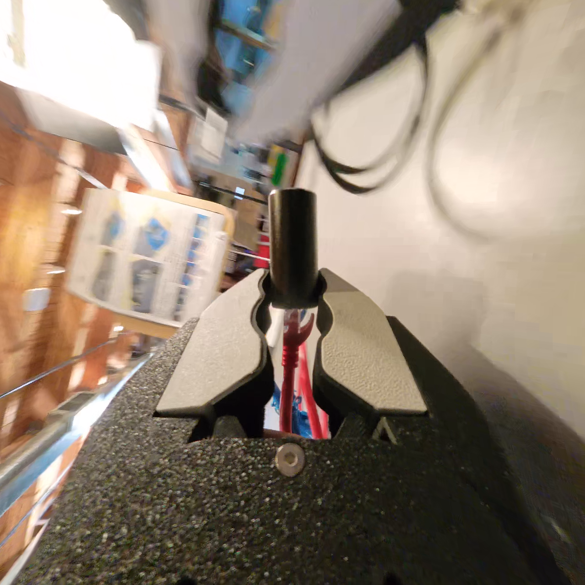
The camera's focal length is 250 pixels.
What's the straight distance from the printed poster board at x=148, y=256 over to the black coupler at x=292, y=250? Reply in plain English.
The black coupler at x=292, y=250 lies at a distance from the printed poster board at x=148, y=256 of about 58.5 centimetres.

distance from camera to the black coupler at x=292, y=250? Reply in plain English.
In this image, the depth of the black coupler at x=292, y=250 is roughly 10.4 centimetres.

The point at x=83, y=159 and the point at x=32, y=271: distance? Reply in plain English.
The vector from the point at x=83, y=159 to the point at x=32, y=271 has a length of 196.9 centimetres.

How far does the printed poster board at x=148, y=256 lie from the point of view of this shot? Reply in plain English.
Relative to the camera, the printed poster board at x=148, y=256 sits at a depth of 57.7 centimetres.

In this picture, how far from the camera is the point at x=32, y=271? Reply in plain English.
Along the camera's viewing axis, the point at x=32, y=271 is 273.5 centimetres out.

Could you estimate how far the point at x=549, y=132 is from the camera? Reply in plain English.
The depth of the point at x=549, y=132 is 10.6 centimetres.

Tell me how far into the scene the point at x=52, y=323 sits, measured from the camera. Reply in plain English.
The point at x=52, y=323 lies at roughly 378.8 centimetres from the camera.

